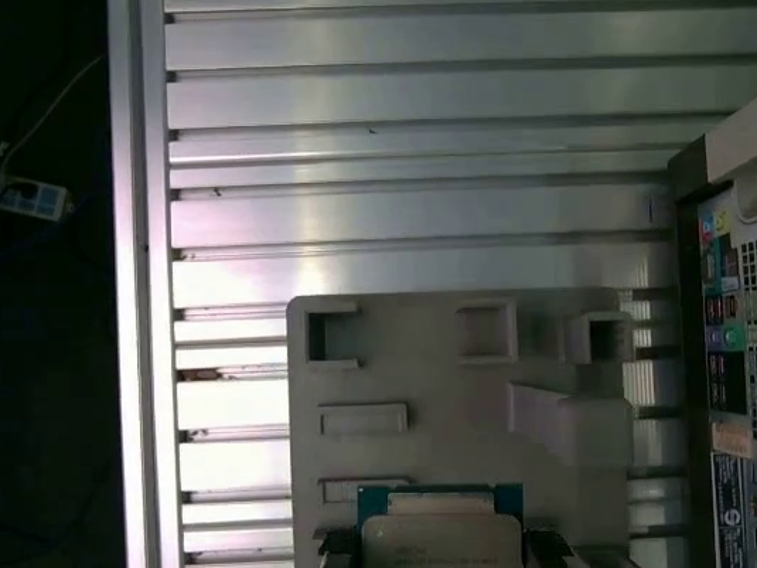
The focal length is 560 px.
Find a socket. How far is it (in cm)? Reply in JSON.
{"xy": [48, 206], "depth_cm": 114.6}
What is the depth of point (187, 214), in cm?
36.7
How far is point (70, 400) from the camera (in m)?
1.157
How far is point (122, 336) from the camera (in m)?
0.363
